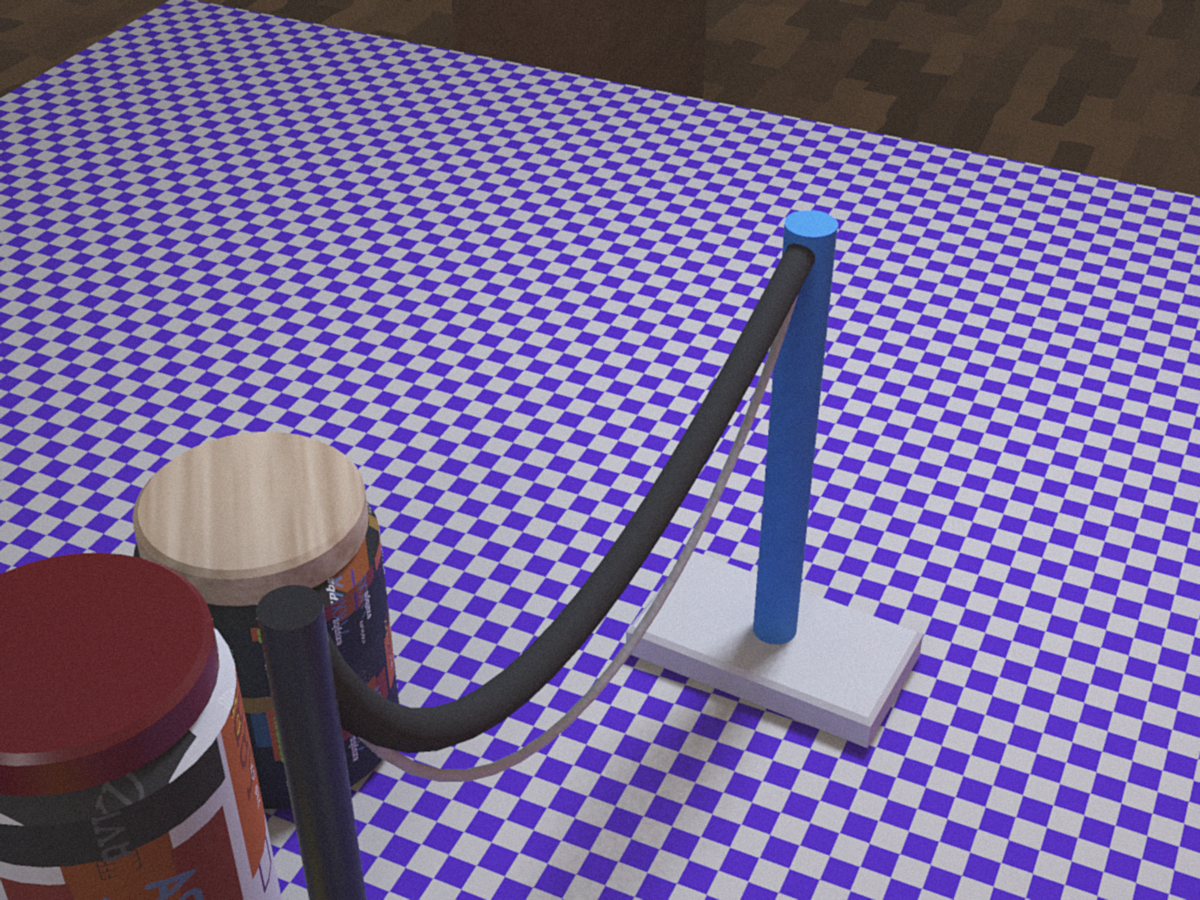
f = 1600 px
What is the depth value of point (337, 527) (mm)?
503
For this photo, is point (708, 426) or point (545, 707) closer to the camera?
point (708, 426)
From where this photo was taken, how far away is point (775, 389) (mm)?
532
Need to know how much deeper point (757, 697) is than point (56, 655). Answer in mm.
183
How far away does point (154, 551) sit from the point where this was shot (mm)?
496
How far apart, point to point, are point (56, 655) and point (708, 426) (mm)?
189
